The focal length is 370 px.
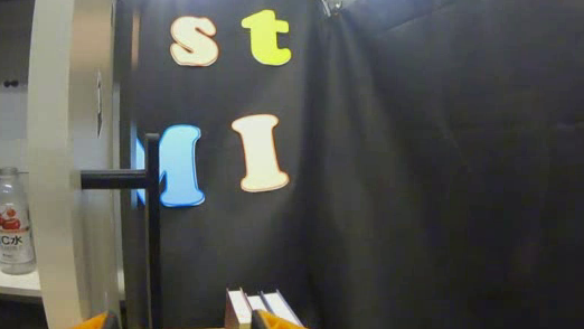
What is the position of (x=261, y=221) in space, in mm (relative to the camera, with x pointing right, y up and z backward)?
(-96, -210, -1159)

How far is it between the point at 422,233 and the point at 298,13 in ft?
3.712

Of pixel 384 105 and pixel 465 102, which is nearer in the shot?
pixel 465 102

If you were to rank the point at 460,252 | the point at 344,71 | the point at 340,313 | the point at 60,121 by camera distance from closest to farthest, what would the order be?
the point at 60,121, the point at 460,252, the point at 340,313, the point at 344,71

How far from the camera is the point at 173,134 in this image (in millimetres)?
1089

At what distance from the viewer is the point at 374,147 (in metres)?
1.148

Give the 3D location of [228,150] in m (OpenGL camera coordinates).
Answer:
(-0.208, 0.052, -1.167)

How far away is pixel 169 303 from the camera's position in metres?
0.978

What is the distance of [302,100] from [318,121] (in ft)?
0.373

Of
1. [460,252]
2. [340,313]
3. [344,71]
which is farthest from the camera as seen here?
[344,71]

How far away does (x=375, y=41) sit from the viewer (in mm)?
1205

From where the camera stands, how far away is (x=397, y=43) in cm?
110.3

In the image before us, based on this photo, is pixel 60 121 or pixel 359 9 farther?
pixel 359 9

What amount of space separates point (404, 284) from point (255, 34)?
1157 millimetres

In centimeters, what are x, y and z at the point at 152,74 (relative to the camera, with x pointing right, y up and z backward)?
(-46.4, 35.5, -111.8)

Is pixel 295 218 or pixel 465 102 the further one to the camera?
pixel 295 218

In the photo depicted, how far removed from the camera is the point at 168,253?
39.61 inches

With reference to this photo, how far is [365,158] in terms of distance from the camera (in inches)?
45.73

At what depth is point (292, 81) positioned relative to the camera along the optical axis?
1.348 meters

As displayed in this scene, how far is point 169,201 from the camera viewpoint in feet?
3.375

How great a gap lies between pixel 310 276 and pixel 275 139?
551mm

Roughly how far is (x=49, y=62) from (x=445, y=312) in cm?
105.1

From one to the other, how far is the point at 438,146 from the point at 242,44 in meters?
0.841
